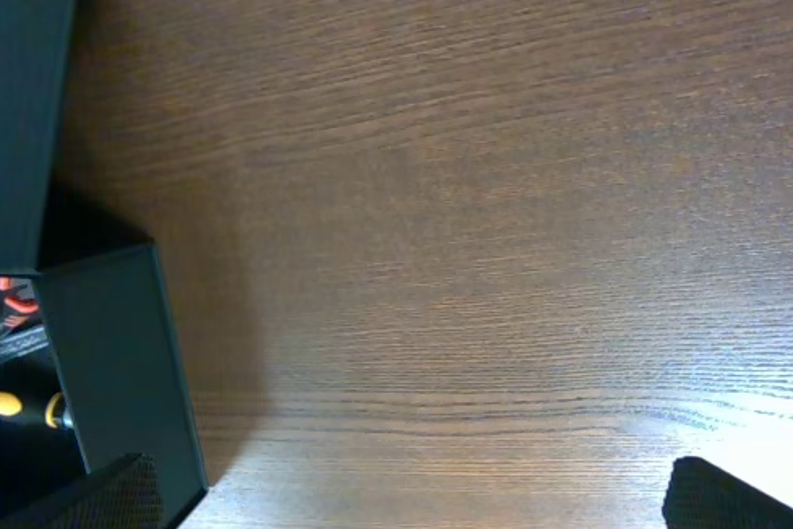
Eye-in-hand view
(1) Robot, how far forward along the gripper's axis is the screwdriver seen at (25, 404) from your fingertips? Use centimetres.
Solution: Approx. 20.9 centimetres
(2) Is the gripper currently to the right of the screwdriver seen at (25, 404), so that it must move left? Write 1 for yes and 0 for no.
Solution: 1
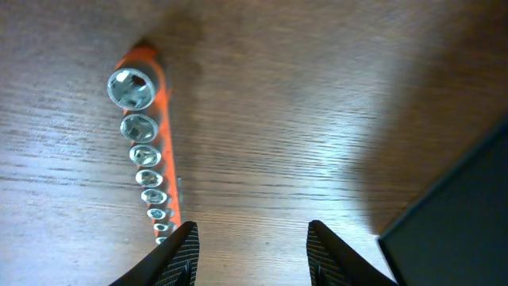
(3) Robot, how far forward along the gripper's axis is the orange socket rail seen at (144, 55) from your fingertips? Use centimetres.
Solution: Approx. 3.2 centimetres
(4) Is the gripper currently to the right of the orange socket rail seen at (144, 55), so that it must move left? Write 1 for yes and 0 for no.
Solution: 1
